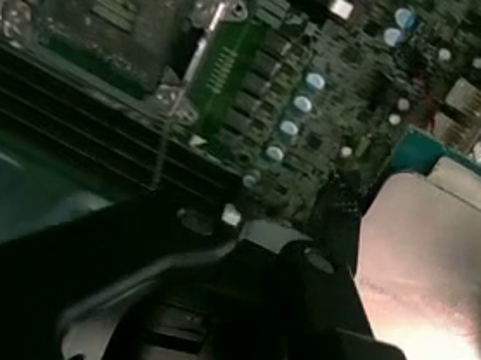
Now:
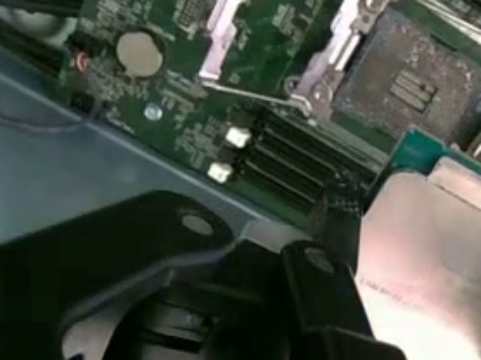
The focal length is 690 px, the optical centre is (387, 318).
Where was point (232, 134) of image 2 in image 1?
out of view
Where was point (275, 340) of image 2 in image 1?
on the gripper
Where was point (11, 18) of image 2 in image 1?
out of view
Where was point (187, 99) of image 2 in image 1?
out of view
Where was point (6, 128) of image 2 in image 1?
out of view
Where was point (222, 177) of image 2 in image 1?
out of view
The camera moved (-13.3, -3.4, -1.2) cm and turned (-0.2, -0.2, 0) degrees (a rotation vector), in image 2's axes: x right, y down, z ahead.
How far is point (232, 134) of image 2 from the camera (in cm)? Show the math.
In image 1: out of view, so can't triangulate
Depth by eye ~ 31.2 cm
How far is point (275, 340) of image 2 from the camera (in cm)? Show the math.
In image 1: it moves with the camera, so can't triangulate
Depth by eye ~ 10.3 cm
